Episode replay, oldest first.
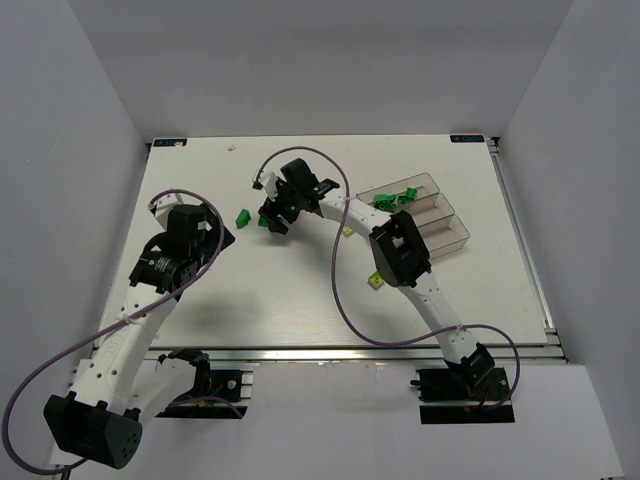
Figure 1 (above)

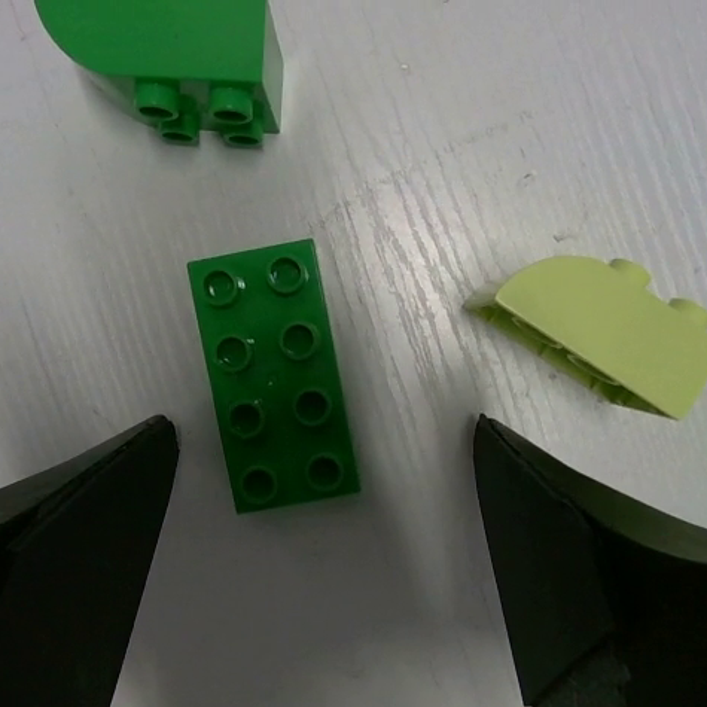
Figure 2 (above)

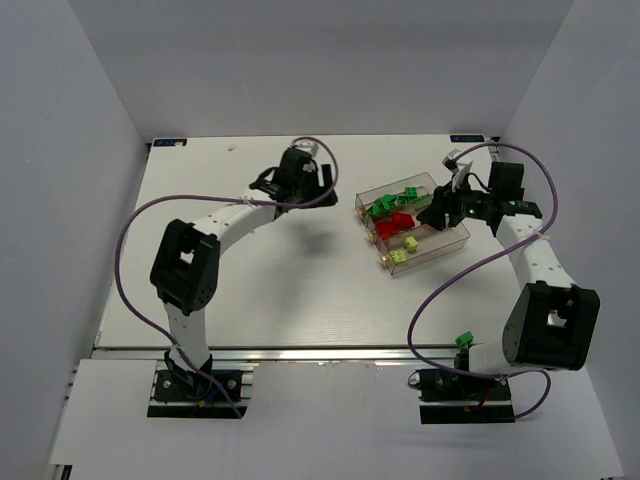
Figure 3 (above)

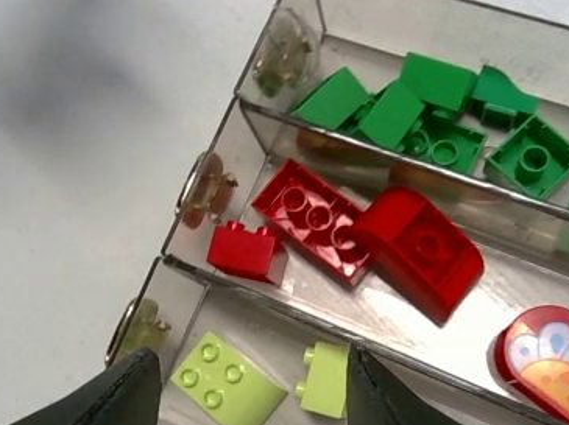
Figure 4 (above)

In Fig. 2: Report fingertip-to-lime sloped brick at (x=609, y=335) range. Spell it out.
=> seven centimetres
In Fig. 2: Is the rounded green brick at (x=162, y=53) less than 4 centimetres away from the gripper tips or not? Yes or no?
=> no
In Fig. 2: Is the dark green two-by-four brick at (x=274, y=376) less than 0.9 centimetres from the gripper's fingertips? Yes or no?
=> no
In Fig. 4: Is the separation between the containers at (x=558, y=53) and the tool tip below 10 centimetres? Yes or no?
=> no
